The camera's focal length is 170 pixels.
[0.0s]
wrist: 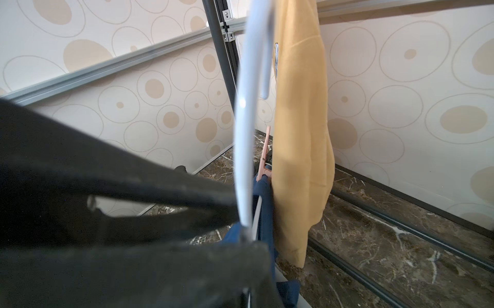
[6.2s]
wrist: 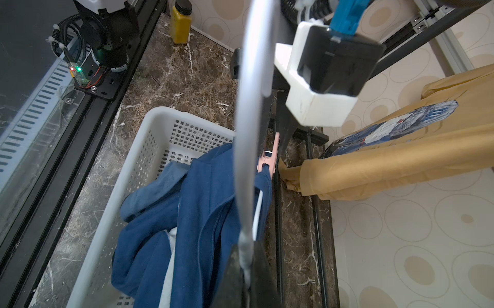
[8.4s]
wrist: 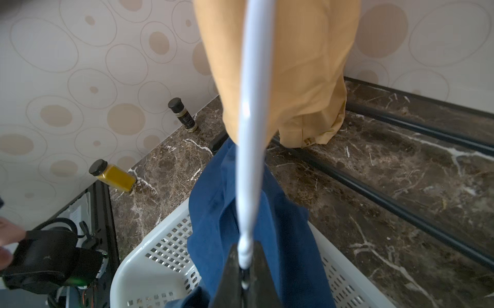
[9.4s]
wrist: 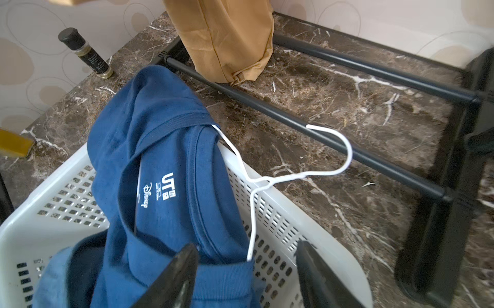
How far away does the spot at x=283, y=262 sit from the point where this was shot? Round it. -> Approximately 23 cm.
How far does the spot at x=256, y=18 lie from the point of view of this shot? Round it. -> Maybe 32 cm.
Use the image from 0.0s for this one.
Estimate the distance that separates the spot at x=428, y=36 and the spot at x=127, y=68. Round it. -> Roughly 71 cm.
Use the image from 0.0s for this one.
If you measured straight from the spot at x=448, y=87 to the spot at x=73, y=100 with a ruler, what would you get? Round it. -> My estimate is 85 cm.
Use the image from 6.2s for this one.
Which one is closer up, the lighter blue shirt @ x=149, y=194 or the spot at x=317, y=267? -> Pretty sure it's the lighter blue shirt @ x=149, y=194.
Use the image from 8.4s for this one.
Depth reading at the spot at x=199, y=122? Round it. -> It's 59 cm away.
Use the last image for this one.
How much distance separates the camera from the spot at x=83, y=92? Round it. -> Approximately 46 cm.
